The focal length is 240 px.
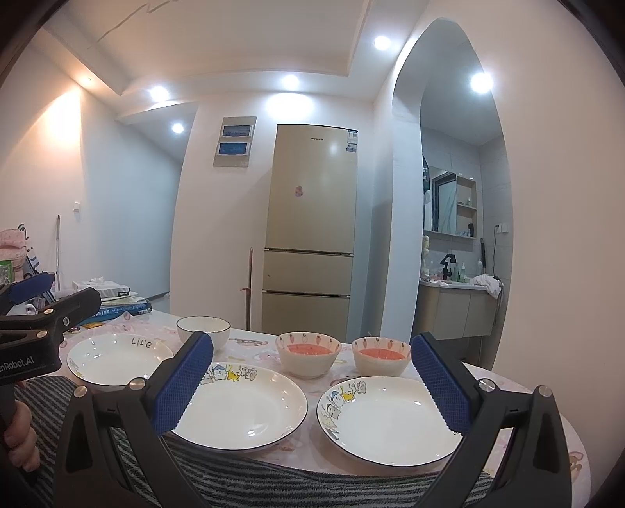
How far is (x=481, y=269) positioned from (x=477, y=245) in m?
0.26

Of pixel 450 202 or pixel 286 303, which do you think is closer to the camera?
pixel 286 303

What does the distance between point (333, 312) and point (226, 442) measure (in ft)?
4.03

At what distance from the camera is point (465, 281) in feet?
6.20

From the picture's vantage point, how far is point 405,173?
1.47 meters

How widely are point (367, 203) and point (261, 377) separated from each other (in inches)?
70.89

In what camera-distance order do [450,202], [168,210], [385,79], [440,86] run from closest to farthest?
[440,86] < [385,79] < [450,202] < [168,210]

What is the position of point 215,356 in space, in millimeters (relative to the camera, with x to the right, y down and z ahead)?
(-197, 187, 433)

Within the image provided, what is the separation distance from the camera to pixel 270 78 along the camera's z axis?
5.387 ft

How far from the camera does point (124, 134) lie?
2.01 metres

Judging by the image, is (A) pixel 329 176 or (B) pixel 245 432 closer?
(B) pixel 245 432

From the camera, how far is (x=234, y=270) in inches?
73.19

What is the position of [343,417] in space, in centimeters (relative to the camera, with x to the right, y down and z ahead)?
(4.1, 20.6, 27.2)

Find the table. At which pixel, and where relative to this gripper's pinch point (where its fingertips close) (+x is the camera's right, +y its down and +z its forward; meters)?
(313,449), offset (0.000, 0.172, 0.081)

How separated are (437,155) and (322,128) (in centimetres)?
131.5

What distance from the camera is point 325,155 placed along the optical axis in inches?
54.09

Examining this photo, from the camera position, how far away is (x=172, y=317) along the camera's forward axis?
62.6 cm

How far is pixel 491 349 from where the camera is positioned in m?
1.65
